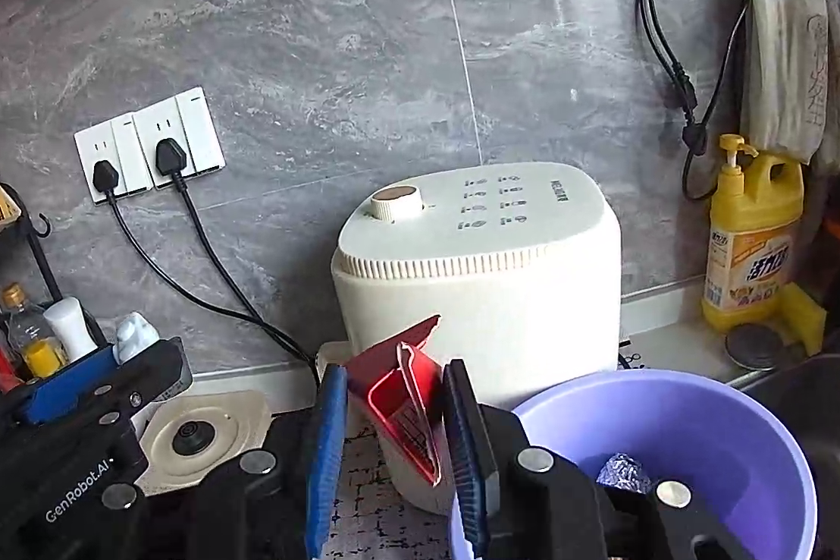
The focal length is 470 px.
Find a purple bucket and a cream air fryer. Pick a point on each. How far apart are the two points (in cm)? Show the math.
Purple bucket: pixel (692, 430), depth ≈ 23.9 cm
Cream air fryer: pixel (515, 252), depth ≈ 25.1 cm
Gap across the image ≈ 17.0 cm
Depth gap = 25.1 − 23.9 = 1.2 cm
Distance = √(gap across the image² + depth gap²) = √(17.0² + 1.2²) = 17.0 cm
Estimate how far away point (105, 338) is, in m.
0.55
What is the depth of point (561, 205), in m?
0.30
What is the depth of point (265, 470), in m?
0.07
